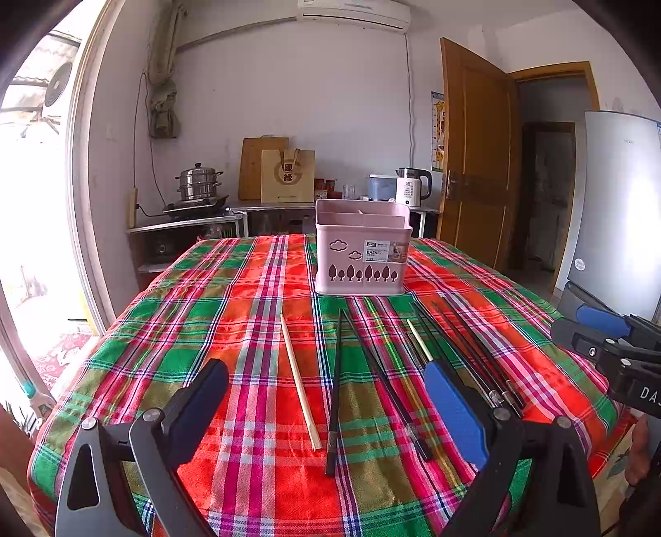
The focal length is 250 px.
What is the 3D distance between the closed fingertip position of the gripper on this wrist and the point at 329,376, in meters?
0.120

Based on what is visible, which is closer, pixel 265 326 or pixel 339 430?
pixel 339 430

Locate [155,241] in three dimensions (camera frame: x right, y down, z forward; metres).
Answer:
(-1.058, -0.291, 1.282)

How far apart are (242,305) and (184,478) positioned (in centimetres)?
25.5

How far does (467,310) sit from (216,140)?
177.4 centimetres

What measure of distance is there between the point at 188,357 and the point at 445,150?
157.8 cm

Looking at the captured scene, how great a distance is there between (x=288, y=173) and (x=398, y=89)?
1.090 metres

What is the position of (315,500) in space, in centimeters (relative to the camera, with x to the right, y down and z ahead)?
(-0.8, 13.9, 12.4)

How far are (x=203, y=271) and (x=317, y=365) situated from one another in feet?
1.136

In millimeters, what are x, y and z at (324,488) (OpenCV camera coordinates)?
(-2, 135, 134)

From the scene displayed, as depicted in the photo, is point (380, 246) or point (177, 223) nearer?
point (380, 246)

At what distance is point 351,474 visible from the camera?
5.68 inches

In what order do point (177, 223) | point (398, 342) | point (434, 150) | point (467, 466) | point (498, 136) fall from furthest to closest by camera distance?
point (434, 150), point (498, 136), point (177, 223), point (398, 342), point (467, 466)

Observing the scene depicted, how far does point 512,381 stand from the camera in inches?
8.31

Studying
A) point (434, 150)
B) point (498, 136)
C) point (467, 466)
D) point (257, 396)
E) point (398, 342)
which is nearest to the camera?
point (467, 466)

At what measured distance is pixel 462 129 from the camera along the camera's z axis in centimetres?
116.4

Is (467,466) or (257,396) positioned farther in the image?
(257,396)

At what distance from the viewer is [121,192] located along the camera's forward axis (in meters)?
0.976

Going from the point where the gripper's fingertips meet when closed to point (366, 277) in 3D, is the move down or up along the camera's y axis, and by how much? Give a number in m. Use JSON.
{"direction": "up", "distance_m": 0.053}

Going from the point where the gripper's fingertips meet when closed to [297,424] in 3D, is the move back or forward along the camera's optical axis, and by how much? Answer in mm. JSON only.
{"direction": "forward", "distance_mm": 56}

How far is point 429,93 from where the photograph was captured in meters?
1.401

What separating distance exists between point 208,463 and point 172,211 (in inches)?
53.65

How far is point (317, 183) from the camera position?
1580mm

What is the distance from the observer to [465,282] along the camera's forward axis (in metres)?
0.448

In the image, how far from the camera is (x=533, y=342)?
26.9 centimetres

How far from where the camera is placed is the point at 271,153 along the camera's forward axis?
1.259 metres

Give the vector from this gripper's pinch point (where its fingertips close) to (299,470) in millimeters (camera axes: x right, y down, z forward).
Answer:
(-20, 94, 15)
